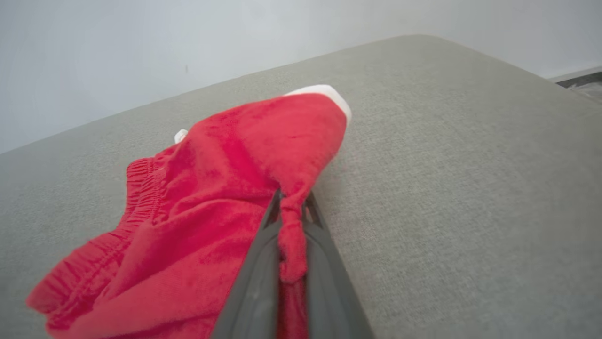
Note to self: check how much farther the spot at pixel (405,127) is from the camera than the spot at pixel (355,213). Tell me briefly.
1.9 inches, approximately.
Q: distance between the spot at pixel (239,94) and the spot at pixel (355,213)? Answer in a sentence.
The distance is about 9.7 inches.
Which has the larger distance to the camera, the spot at pixel (176,104) or the spot at pixel (497,208)? Answer in a sentence.
The more distant is the spot at pixel (176,104).
